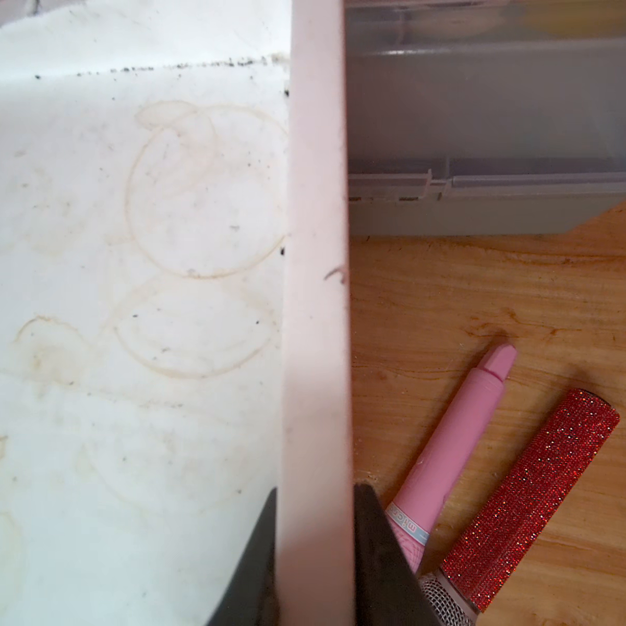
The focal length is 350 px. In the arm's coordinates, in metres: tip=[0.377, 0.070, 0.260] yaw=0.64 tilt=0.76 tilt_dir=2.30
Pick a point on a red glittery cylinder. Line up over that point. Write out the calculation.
Red glittery cylinder: at (496, 540)
Going straight down, the gripper lands at: (326, 505)
Offset right in the picture ≈ 0.116 m
Offset up in the picture ≈ -0.063 m
Picture right, in the arm's axes = (cos(yaw), sin(yaw)) = (cos(0.64), sin(0.64)) = (0.802, 0.597)
Picture up, in the arm's axes = (-sin(yaw), cos(yaw)) = (-0.597, 0.802)
Move = offset right * picture right + offset up * picture up = 0.116 * (0.802, 0.597) + (-0.063) * (-0.597, 0.802) = (0.131, 0.019) m
Target = tip + move = (0.377, 0.070) + (0.131, 0.019) = (0.508, 0.089) m
Distance to move = sqrt(0.131^2 + 0.019^2) = 0.132 m
Lined up before the move (within 0.02 m)? 0.132 >= 0.02, so no
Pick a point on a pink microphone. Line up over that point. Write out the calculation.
Pink microphone: at (412, 512)
Going straight down, the gripper lands at: (326, 505)
Offset right in the picture ≈ 0.053 m
Offset up in the picture ≈ -0.046 m
Picture right, in the arm's axes = (cos(yaw), sin(yaw)) = (cos(0.64), sin(0.64)) = (0.802, 0.597)
Picture up, in the arm's axes = (-sin(yaw), cos(yaw)) = (-0.597, 0.802)
Move = offset right * picture right + offset up * picture up = 0.053 * (0.802, 0.597) + (-0.046) * (-0.597, 0.802) = (0.070, -0.005) m
Target = tip + move = (0.377, 0.070) + (0.070, -0.005) = (0.447, 0.065) m
Distance to move = sqrt(0.070^2 + (-0.005)^2) = 0.070 m
Lined up before the move (within 0.02 m)? 0.070 >= 0.02, so no
